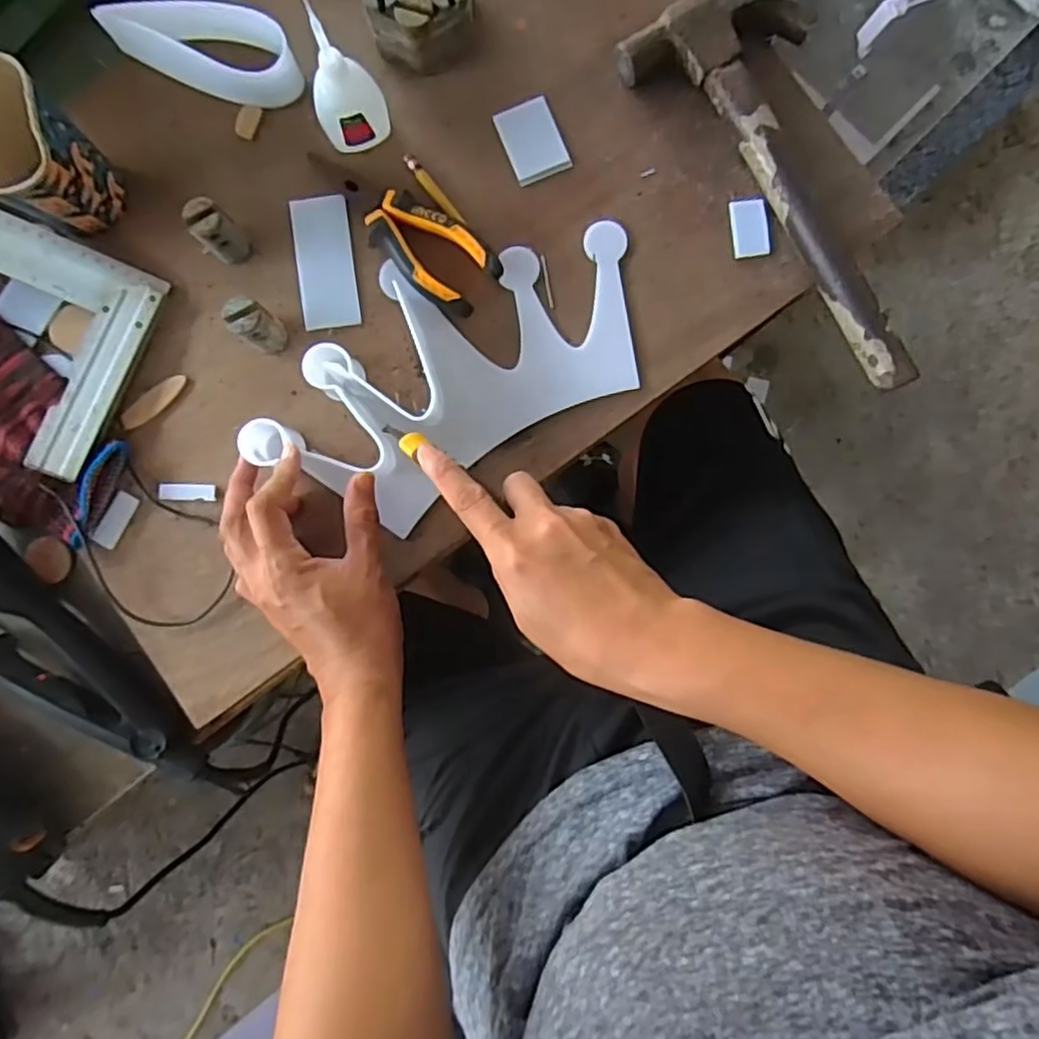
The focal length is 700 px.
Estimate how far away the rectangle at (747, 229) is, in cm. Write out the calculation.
Edge pixels: (746, 198), (753, 258)
Actual size ≈ 4.2 cm
Apparent size = √((753 − 746)² + (258 − 198)²) = 60 px
Distance from the camera = focal length × actual size ÷ apparent size = 700 × 4.2 ÷ 60 = 49.0 cm
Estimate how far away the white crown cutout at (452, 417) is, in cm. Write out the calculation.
Edge pixels: (254, 465), (624, 227)
Actual size ≈ 29.7 cm
Apparent size = √((624 − 254)² + (465 − 227)²) = 440 px
Distance from the camera = focal length × actual size ÷ apparent size = 700 × 29.7 ÷ 440 = 47.2 cm
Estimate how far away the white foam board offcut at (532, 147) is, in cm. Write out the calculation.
Edge pixels: (517, 105), (549, 178)
Actual size ≈ 5.6 cm
Apparent size = √((549 − 517)² + (178 − 105)²) = 80 px
Distance from the camera = focal length × actual size ÷ apparent size = 700 × 5.6 ÷ 80 = 49.0 cm
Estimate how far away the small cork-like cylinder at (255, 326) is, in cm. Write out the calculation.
Edge pixels: (224, 305), (287, 345)
Actual size ≈ 5.0 cm
Apparent size = √((287 − 224)² + (345 − 305)²) = 75 px
Distance from the camera = focal length × actual size ÷ apparent size = 700 × 5.0 ÷ 75 = 46.7 cm
